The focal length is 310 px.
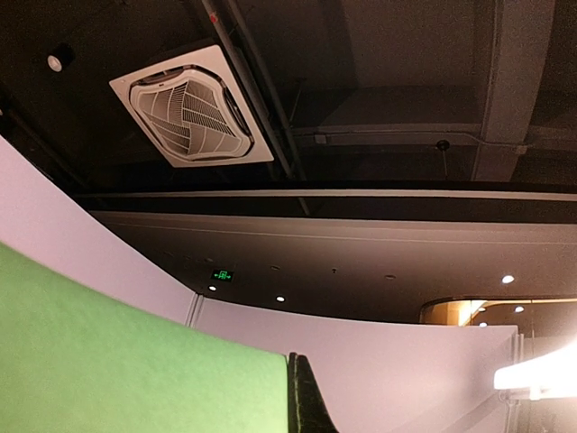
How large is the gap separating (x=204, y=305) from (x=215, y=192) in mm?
1621

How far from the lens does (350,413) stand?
0.723 m

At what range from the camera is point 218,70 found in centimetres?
159.7

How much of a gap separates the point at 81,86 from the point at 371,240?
3.300 metres

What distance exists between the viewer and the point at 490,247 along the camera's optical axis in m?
2.312

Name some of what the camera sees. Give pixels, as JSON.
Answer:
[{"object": "green sheet", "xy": [134, 360]}]

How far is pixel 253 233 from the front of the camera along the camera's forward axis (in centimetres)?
299.1

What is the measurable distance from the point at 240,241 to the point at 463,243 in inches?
86.41

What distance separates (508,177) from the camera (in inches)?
80.91

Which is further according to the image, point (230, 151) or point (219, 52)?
point (230, 151)

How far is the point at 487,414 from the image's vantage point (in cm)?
58.4

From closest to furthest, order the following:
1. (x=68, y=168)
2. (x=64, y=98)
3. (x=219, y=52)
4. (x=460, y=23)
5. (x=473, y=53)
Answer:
(x=219, y=52)
(x=460, y=23)
(x=473, y=53)
(x=64, y=98)
(x=68, y=168)

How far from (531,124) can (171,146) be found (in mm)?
2730

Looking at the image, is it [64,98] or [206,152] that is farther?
[64,98]

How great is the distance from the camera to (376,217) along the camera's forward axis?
8.049 ft

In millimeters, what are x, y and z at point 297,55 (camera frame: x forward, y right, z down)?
(2198, 89, -1229)

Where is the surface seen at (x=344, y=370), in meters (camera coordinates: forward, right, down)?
(0.800, 0.171, 0.456)

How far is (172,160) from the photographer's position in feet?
7.721
